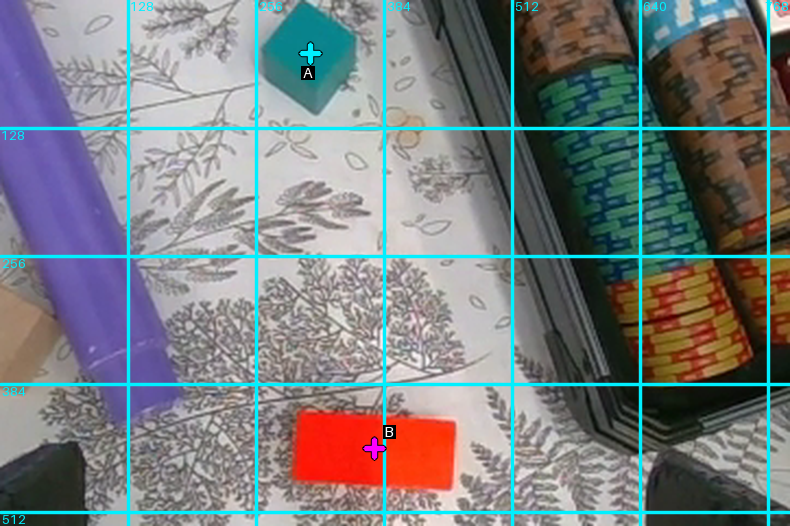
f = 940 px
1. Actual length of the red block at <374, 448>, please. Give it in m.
That's around 0.05 m.
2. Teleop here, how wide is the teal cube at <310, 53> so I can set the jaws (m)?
Roughly 0.03 m.
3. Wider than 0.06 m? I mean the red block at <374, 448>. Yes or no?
No.
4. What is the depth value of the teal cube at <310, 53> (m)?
It's about 0.33 m away.
